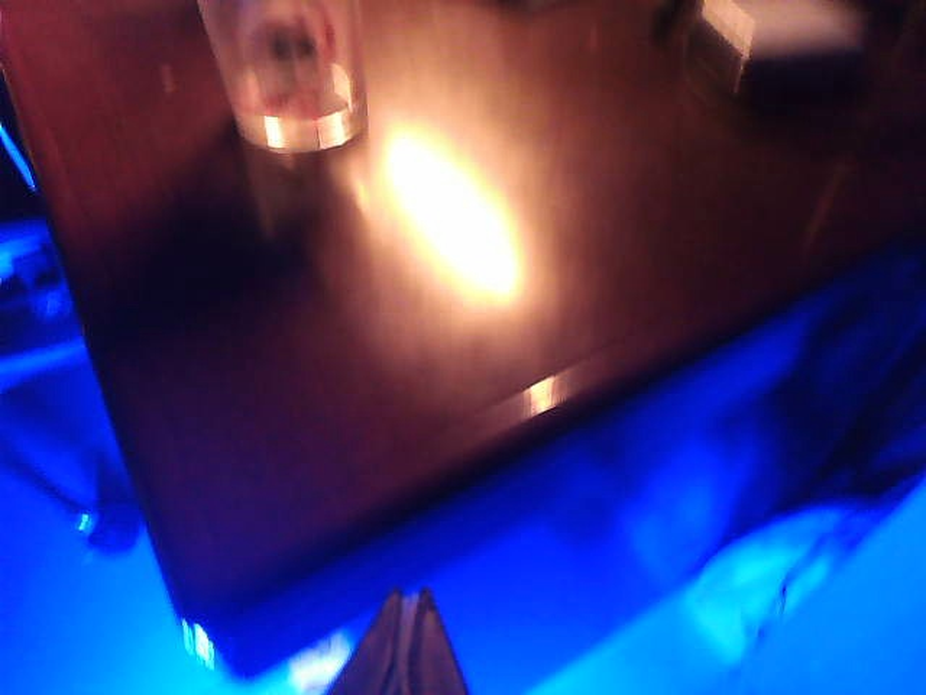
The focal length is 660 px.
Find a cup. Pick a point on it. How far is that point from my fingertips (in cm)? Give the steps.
Where the fingertips would meet: pixel (409, 601), depth ≈ 9.6 cm
Cup: pixel (282, 74), depth ≈ 32.6 cm
Forward = object depth - fingertip depth = 32.6 - 9.6 = 23.0 cm
Right of the fingertips ≈ -8.4 cm
Down from the fingertips ≈ -17.1 cm
Total distance = sqrt(forward^2 + right^2 + down^2) = sqrt(23.0^2 + (-8.4)^2 + (-17.1)^2) = 29.9 cm
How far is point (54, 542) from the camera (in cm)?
98.3
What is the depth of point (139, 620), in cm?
90.9
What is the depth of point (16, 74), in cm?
41.7
